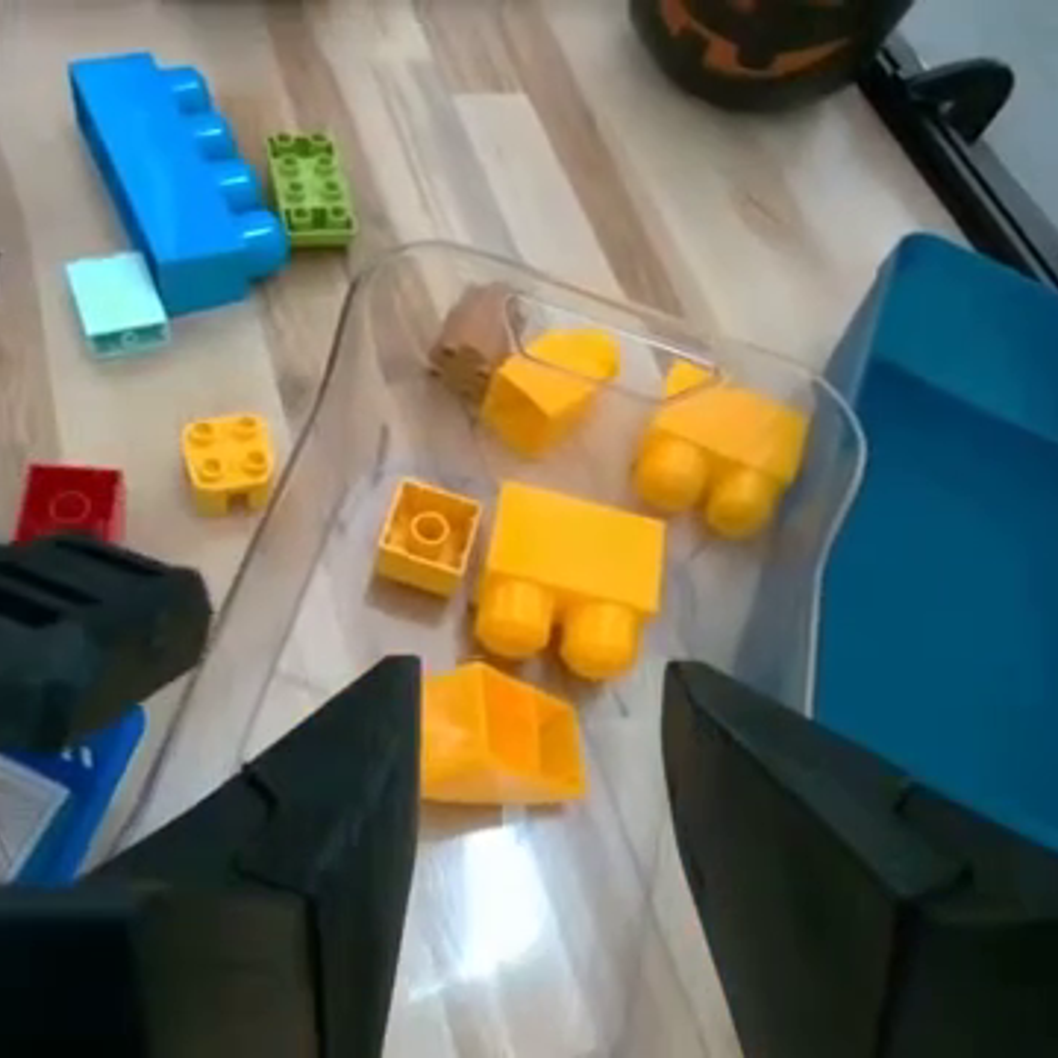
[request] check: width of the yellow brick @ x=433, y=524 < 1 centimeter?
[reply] nope
